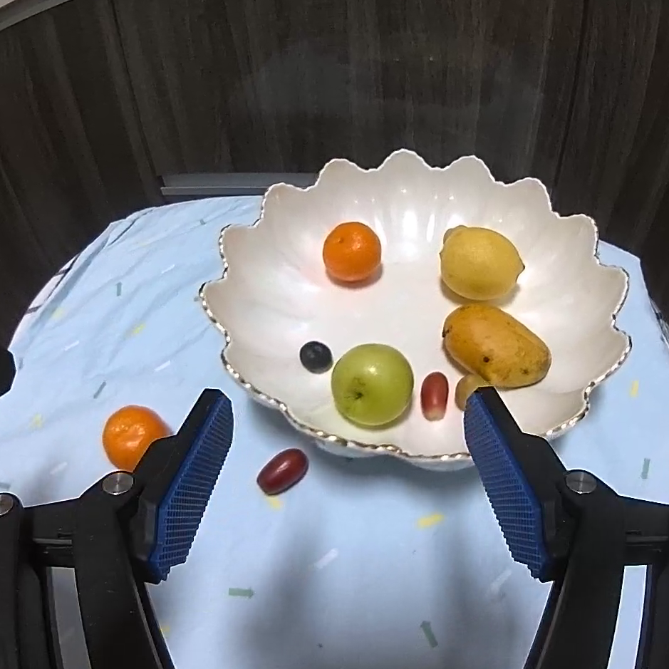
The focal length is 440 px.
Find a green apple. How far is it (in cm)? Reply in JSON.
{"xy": [370, 381], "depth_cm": 23.9}
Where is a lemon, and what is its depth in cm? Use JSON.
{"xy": [481, 266], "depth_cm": 30.1}
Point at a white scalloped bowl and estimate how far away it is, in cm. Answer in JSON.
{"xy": [271, 301], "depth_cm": 32.5}
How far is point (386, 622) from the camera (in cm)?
17.5
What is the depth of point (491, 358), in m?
0.259
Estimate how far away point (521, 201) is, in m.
0.349
